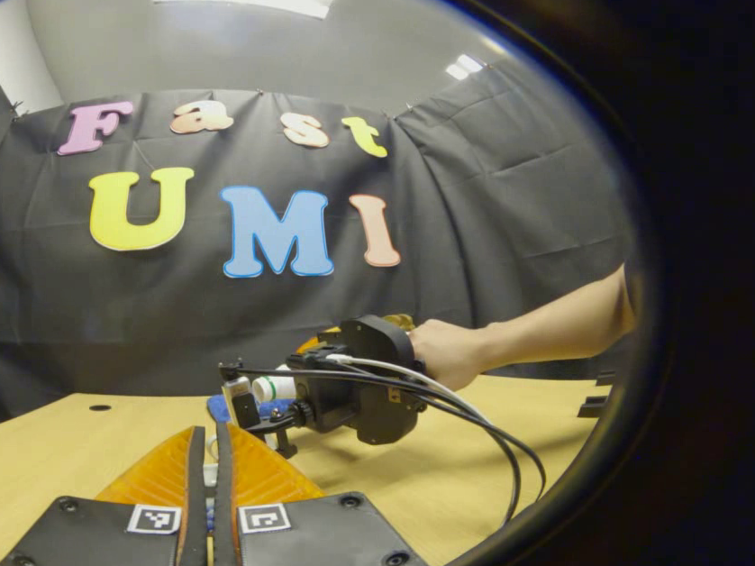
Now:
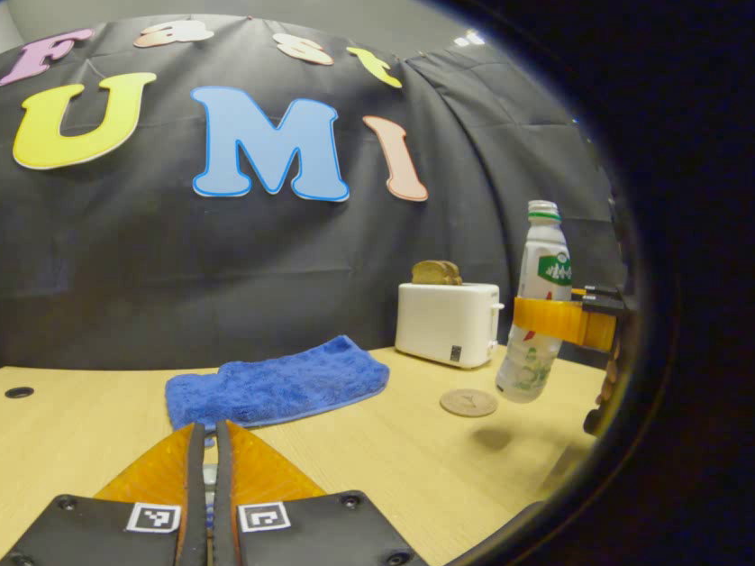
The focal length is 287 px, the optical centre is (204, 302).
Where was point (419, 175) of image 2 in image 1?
[393, 242]
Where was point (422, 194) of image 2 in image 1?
[395, 259]
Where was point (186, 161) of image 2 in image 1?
[219, 250]
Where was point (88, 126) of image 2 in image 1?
[148, 217]
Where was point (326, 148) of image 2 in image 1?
[317, 233]
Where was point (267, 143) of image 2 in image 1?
[274, 234]
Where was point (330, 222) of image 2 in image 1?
[319, 290]
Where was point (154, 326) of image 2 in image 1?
[195, 366]
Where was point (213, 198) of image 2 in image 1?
[237, 279]
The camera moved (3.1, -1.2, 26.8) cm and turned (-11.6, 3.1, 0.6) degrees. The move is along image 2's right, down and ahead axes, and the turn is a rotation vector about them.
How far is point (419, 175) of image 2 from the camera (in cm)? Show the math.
Same point in image 1: (393, 242)
Lens distortion: too large to triangulate
Estimated depth ≈ 57.8 cm
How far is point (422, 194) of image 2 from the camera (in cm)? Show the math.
Same point in image 1: (395, 259)
Lens distortion: too large to triangulate
Estimated depth ≈ 58.1 cm
